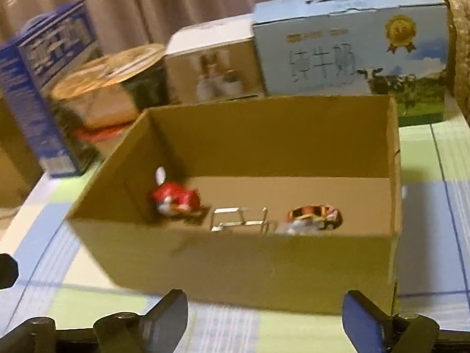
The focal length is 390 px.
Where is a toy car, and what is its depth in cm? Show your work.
Location: (322, 217)
Edges: (287, 217), (342, 217)
Size in the image = 342 − 287 = 55 px
Actual size ≈ 6.6 cm
Depth = focal length × actual size ÷ size in the image = 390 × 6.6 ÷ 55 = 46.8 cm
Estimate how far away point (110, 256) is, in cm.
40.2
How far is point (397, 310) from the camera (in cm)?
37.1
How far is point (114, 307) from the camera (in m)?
0.446
